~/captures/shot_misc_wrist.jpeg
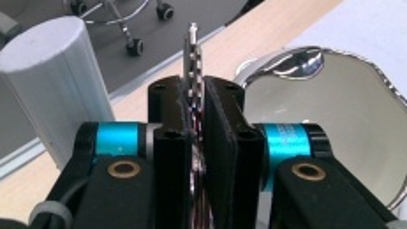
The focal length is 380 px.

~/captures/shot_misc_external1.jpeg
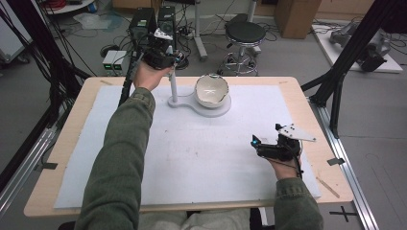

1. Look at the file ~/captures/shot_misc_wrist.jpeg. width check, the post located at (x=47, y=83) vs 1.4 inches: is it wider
no
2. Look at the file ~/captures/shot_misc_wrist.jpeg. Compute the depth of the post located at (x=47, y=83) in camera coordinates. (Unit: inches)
3.0
